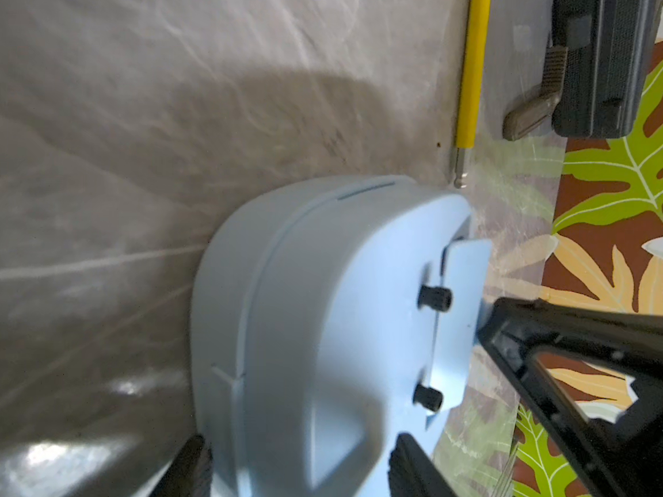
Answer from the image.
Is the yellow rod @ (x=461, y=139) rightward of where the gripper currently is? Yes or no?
yes
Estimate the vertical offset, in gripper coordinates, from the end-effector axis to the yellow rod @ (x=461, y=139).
4.1 centimeters up
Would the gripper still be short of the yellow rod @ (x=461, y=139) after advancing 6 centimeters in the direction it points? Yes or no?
yes
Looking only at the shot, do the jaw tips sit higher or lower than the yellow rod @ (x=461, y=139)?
lower
